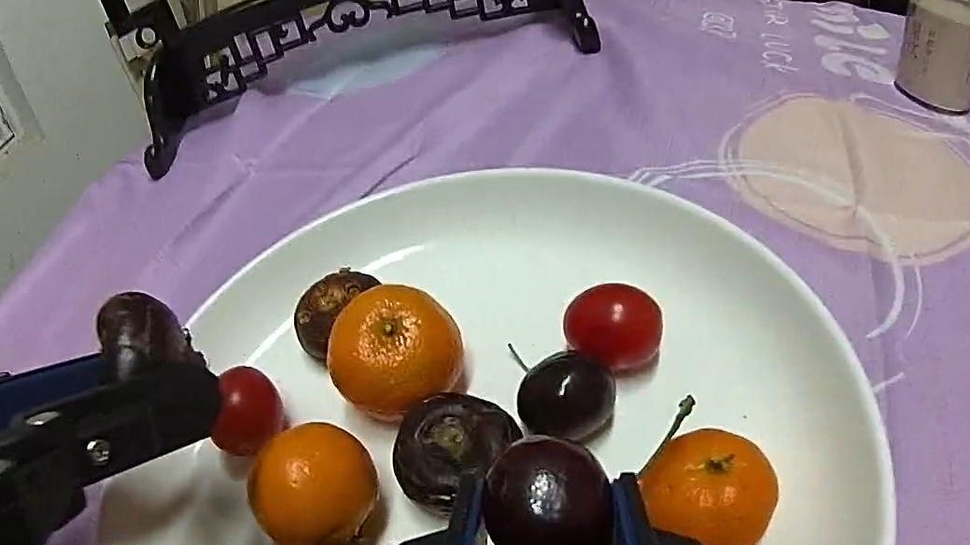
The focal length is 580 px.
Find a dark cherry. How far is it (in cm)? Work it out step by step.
Pixel: (565, 396)
Edge pixels: (520, 386), (615, 403)
Apparent size = √((615 - 520)² + (403 - 386)²) = 97 px
True size ≈ 2.9 cm
Distance from the camera = focal length × true size / apparent size = 580 × 2.9 / 97 = 17.3 cm
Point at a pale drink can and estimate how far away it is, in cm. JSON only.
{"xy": [944, 47], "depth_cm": 28.2}
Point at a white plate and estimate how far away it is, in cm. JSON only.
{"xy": [522, 224], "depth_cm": 23.4}
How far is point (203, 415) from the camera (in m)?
0.116
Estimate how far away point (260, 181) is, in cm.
33.5
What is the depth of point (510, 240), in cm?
23.5
